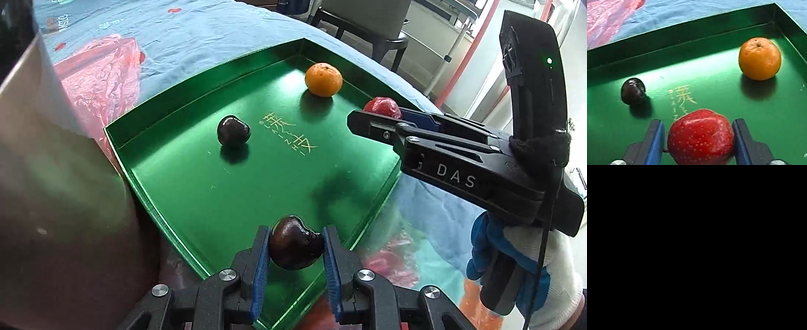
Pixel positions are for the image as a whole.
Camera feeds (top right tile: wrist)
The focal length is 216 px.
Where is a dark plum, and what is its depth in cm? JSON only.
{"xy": [633, 91], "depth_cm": 21.1}
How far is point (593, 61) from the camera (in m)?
0.278
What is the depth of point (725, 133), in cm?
10.0
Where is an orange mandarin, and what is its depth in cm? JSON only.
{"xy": [760, 58], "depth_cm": 20.0}
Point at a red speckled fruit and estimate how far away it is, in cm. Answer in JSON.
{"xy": [700, 140], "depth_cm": 9.6}
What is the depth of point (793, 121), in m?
0.181
